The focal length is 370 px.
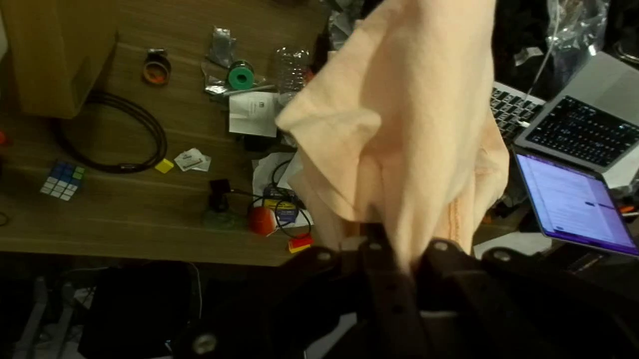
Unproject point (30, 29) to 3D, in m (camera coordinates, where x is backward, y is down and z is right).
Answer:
(-0.374, -0.156, -0.297)

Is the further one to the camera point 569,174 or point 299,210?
point 299,210

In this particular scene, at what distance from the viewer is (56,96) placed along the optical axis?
1.419 ft

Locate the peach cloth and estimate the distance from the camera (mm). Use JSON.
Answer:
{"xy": [429, 99], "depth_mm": 121}

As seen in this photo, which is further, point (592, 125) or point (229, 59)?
point (592, 125)

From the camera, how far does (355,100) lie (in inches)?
5.58

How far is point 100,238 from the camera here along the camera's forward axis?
1005mm

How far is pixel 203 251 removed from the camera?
111.8cm

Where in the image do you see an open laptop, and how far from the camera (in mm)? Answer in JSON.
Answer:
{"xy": [574, 194], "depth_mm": 804}

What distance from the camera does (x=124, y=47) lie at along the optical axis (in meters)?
0.659

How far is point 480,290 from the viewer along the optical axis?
0.313 feet

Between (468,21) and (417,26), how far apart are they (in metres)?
0.017

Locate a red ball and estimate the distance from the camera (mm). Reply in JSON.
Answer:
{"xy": [261, 220], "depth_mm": 979}

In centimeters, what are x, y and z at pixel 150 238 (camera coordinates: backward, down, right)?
(-103.7, 16.2, -48.2)

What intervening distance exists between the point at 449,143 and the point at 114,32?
2.161 ft

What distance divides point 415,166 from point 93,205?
0.999 m

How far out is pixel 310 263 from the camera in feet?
0.379

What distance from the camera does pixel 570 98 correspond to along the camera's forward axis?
735mm

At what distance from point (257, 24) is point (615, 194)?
1.162 metres
